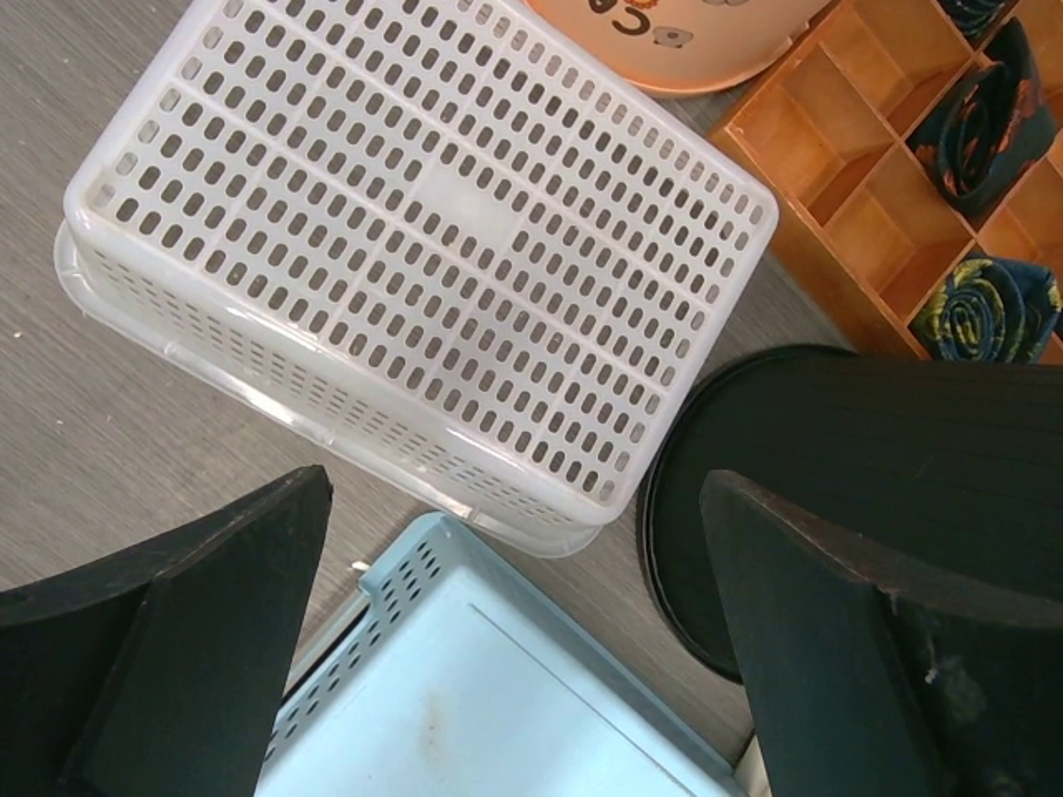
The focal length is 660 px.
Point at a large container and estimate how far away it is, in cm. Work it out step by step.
Position in the image: (401, 223)
Edges: (146, 71), (695, 376)
Size in pixels = √((695 − 146)² + (376 − 71)²) = 628 px
Actual size ≈ 27.4 cm
Depth = focal length × actual size / size in pixels = 660 × 27.4 / 628 = 28.8 cm
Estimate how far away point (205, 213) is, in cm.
26.8
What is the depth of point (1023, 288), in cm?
42.6
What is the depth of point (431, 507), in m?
0.394
